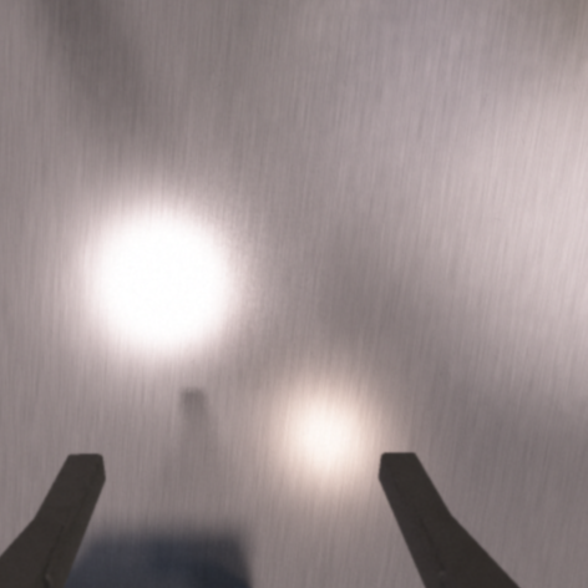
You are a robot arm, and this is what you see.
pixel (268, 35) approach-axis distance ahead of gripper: 19.6 cm
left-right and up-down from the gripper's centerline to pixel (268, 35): 1.6 cm to the right / 13.8 cm up
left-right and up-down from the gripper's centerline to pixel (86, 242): 8.6 cm to the left / 3.2 cm up
